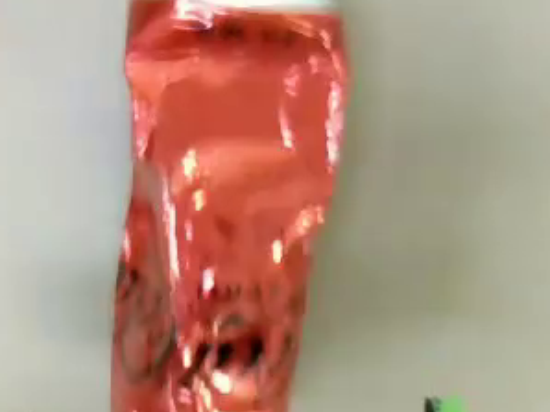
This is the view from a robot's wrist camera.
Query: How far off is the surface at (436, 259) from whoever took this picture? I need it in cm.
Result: 21.4 cm
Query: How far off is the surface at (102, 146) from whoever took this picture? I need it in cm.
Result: 20.0 cm
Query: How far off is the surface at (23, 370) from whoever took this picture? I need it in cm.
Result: 21.4 cm
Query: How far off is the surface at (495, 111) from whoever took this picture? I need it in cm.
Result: 20.4 cm
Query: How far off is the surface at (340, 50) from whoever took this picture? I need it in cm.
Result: 15.8 cm
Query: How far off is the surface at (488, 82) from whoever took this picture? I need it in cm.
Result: 20.2 cm
